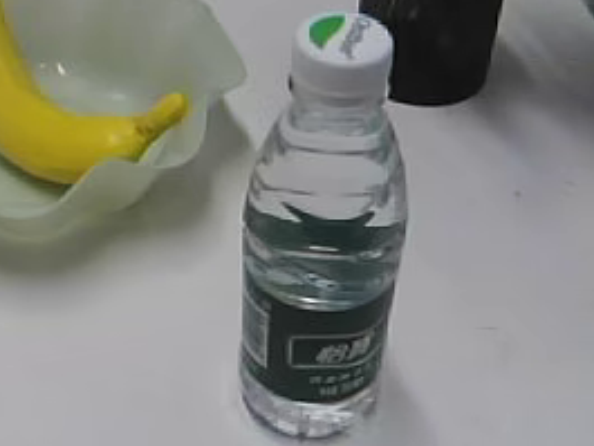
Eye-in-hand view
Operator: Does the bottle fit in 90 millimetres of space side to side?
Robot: Yes
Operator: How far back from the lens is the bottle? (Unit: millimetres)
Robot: 378 millimetres
